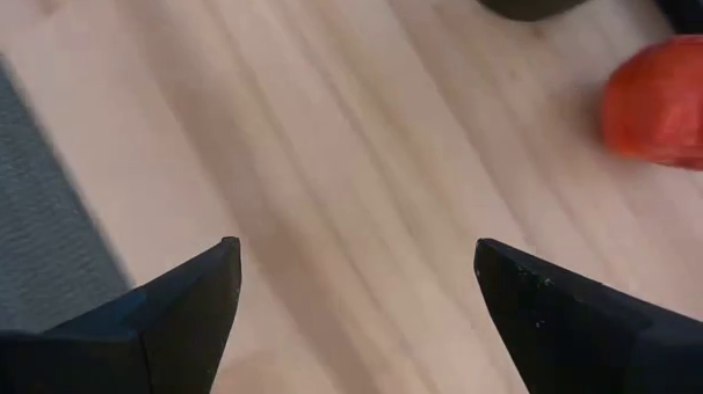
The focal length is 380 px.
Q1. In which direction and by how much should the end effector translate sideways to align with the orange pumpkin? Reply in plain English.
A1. Estimate: 0.142 m right.

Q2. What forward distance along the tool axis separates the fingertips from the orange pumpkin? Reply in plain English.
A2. That'd be 0.083 m.

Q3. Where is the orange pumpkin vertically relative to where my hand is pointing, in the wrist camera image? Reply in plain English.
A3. A correction of 0.034 m up.

